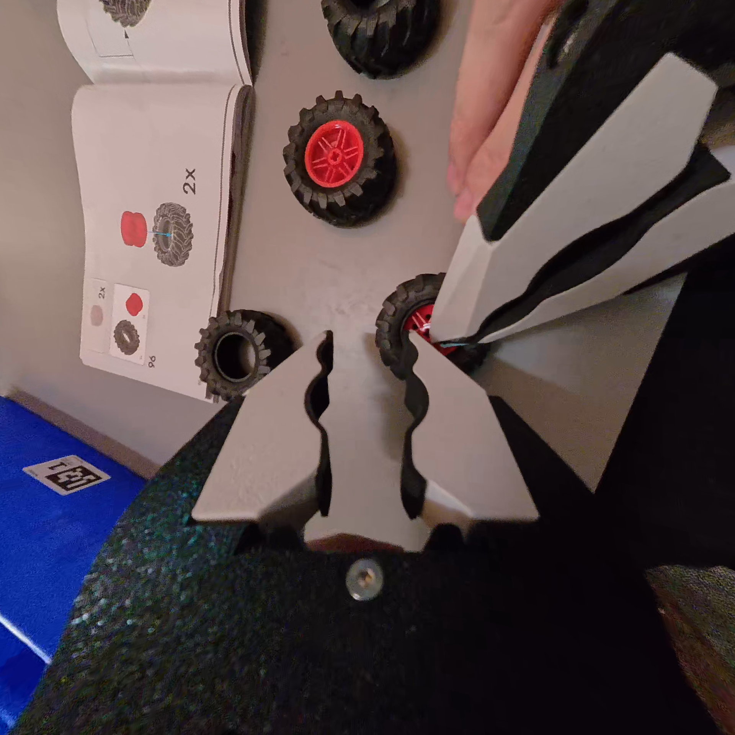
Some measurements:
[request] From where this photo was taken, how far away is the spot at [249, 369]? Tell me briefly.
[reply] Around 203 millimeters.
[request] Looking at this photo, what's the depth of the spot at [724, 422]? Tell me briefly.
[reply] Around 140 millimeters.
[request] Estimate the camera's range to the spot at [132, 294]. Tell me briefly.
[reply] About 221 millimeters from the camera.
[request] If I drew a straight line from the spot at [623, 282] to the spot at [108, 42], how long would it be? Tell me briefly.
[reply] Close to 309 millimeters.
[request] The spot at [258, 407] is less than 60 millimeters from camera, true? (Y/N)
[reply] N.
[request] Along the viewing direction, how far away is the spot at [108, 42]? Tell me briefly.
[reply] Depth: 189 millimeters.
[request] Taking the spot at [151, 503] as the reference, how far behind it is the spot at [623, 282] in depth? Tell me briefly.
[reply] Roughly 33 millimeters farther from the camera.
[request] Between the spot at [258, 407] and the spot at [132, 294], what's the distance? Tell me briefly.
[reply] My estimate is 199 millimeters.
